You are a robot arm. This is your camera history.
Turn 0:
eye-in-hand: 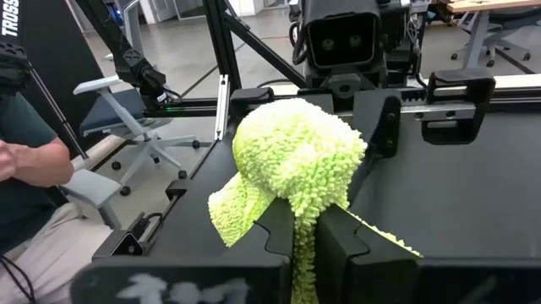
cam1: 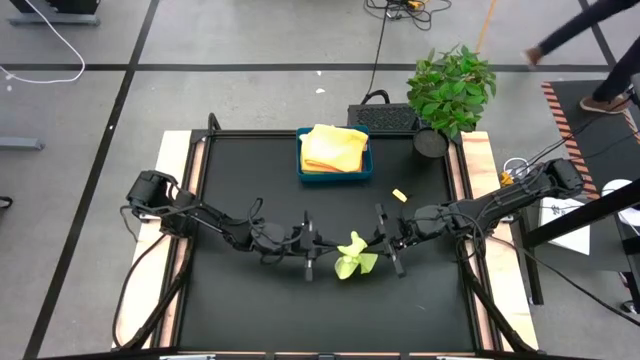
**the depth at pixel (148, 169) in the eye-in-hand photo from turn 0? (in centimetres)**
205.5

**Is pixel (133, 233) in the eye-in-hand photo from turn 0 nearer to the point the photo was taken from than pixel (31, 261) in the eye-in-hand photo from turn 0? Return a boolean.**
true

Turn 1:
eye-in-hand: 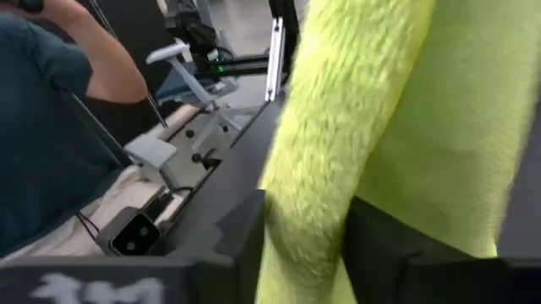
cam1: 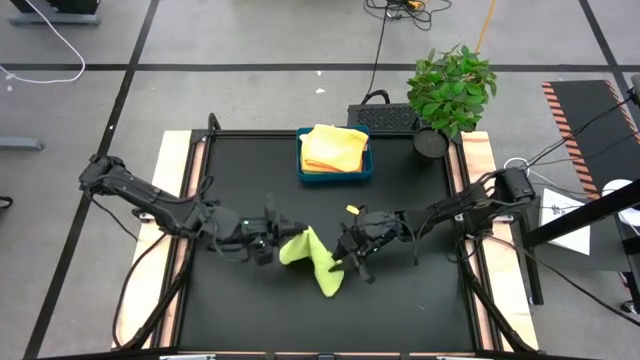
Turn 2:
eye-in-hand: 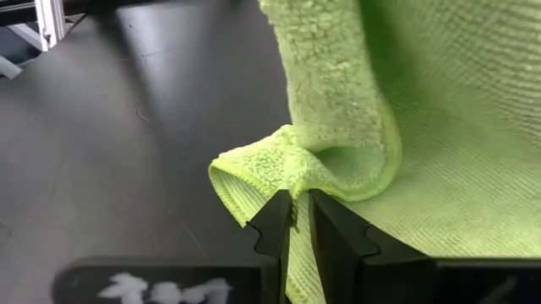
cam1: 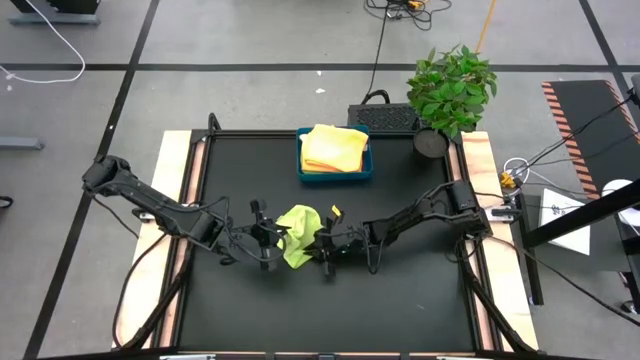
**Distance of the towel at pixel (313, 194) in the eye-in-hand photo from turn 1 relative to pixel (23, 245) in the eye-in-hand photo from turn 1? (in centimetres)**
80.9

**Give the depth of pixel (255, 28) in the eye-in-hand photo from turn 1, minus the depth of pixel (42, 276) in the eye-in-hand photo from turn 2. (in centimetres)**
347.6

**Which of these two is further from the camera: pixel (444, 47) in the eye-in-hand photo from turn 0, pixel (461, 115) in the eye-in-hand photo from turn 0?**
pixel (444, 47) in the eye-in-hand photo from turn 0

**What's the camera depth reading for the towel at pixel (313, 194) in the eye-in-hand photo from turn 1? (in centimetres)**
8.8

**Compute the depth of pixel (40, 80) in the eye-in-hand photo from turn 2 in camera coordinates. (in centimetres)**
26.8

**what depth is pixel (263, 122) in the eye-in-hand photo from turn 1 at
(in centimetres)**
43.6

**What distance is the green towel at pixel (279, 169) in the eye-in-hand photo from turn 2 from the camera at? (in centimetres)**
11.3

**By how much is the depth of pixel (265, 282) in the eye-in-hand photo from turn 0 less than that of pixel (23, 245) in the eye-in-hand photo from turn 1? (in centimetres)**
58.3

